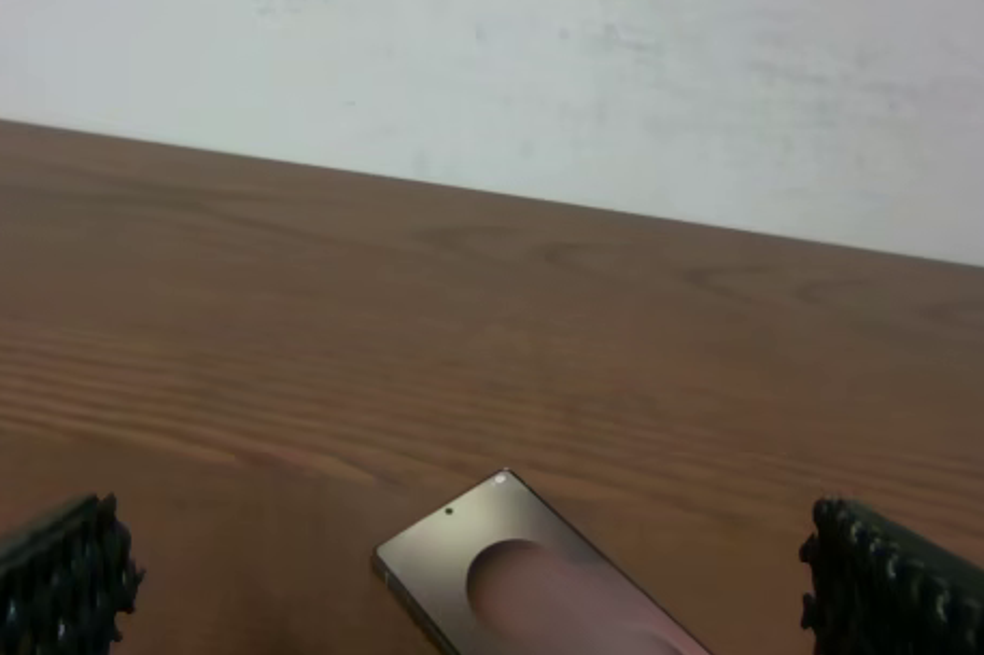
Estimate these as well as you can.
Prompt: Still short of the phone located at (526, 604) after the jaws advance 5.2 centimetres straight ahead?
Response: Yes.

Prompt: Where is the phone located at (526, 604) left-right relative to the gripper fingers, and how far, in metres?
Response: The lateral move that lines the hand up with the phone located at (526, 604) is 0.018 metres to the right.

